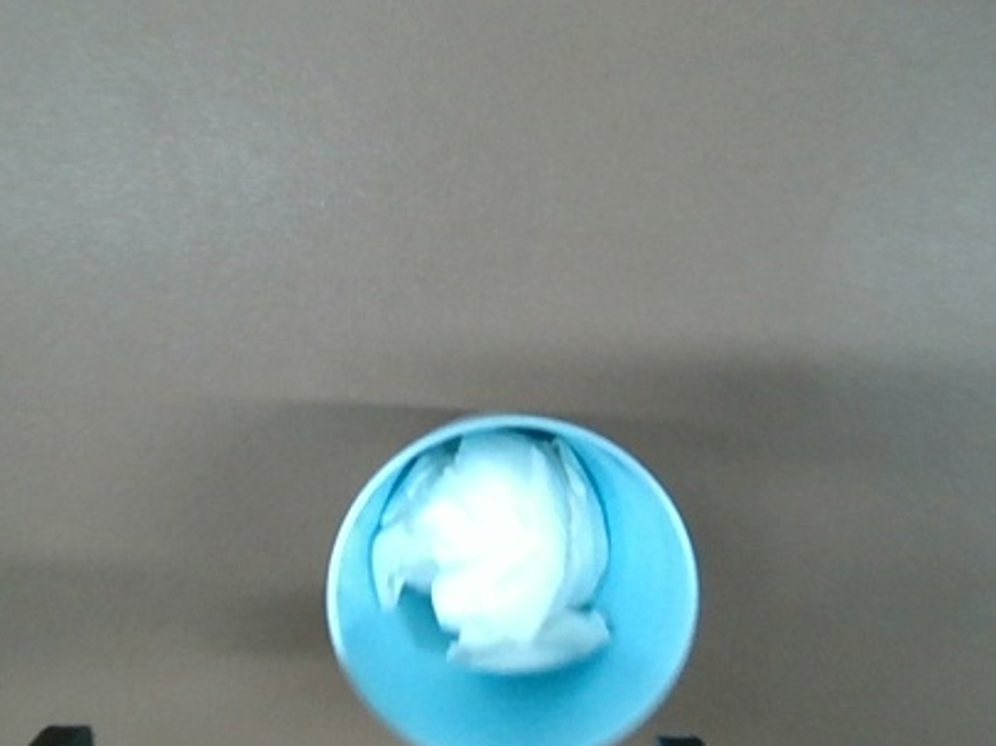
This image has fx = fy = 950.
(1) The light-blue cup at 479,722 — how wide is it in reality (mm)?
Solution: About 84 millimeters.
